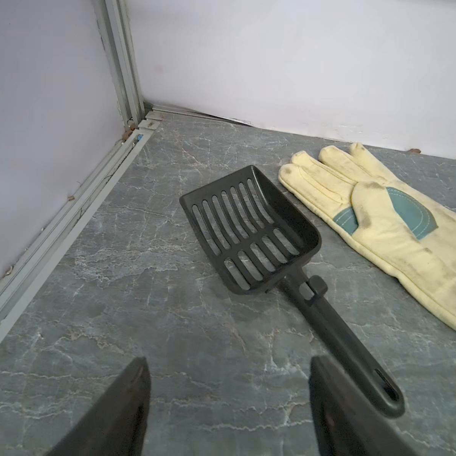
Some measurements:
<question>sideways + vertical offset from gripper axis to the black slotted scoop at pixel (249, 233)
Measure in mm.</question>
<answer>right 24 millimetres and down 39 millimetres</answer>
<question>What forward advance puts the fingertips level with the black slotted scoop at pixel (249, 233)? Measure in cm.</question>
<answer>17.0 centimetres</answer>
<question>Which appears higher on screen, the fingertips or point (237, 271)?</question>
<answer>point (237, 271)</answer>
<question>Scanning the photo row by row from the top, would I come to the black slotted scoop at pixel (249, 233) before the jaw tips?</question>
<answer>yes</answer>
